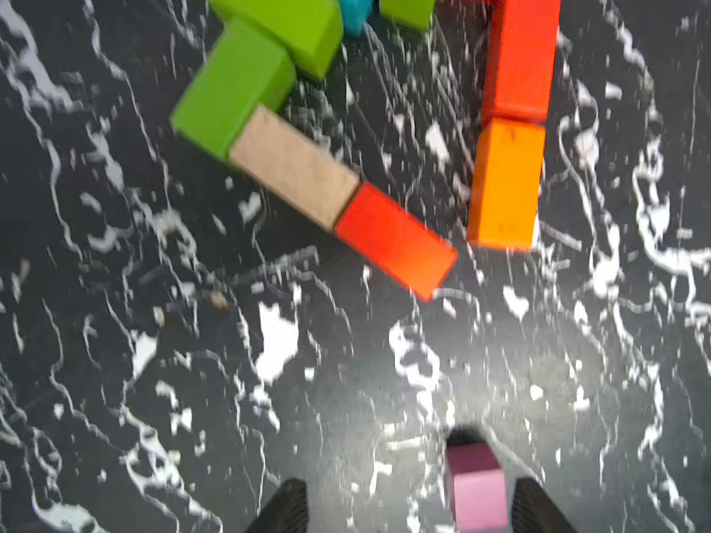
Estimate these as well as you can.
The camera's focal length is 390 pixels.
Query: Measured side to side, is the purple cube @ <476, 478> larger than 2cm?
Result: yes
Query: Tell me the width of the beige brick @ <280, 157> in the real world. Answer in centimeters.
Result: about 3.0cm
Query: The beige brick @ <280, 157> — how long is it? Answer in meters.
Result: about 0.059m
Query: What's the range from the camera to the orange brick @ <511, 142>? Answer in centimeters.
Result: about 19.9cm
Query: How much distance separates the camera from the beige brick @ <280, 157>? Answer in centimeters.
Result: about 19.0cm
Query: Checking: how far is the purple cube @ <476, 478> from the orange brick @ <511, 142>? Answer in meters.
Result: about 0.166m
